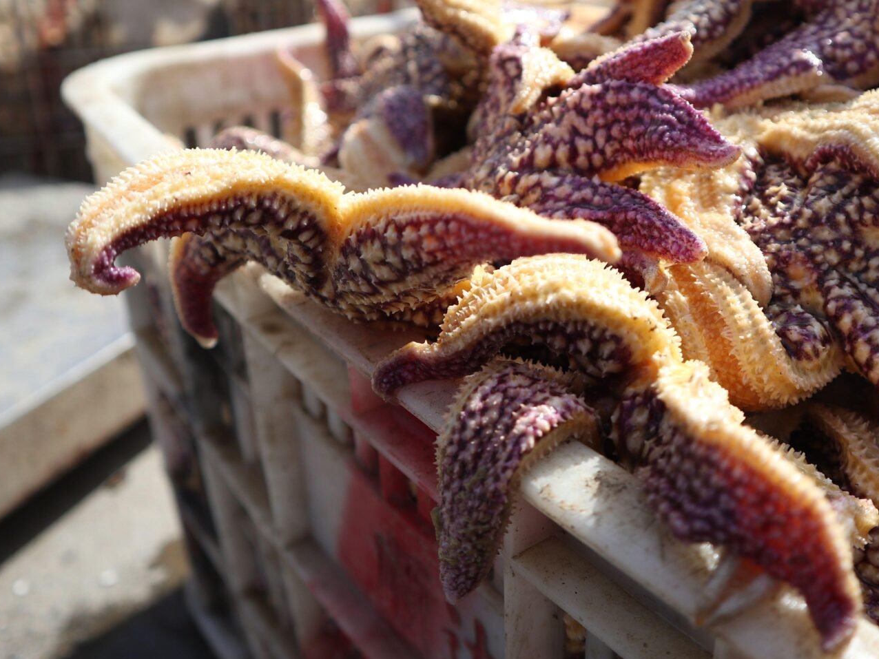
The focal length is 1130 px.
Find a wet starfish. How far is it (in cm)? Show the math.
Pixel: (305, 236)
Opposite edges: (74, 224), (615, 253)
Span in the image = sqrt((615 - 74)^2 + (253 - 224)^2) = 542 px
Real span ≈ 17.0 cm
Distance = focal length * real span / span in the image = 1130 * 17.0 / 542 = 35.4 cm
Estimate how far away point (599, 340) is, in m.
0.33
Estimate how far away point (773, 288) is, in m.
0.39
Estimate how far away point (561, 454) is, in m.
0.32
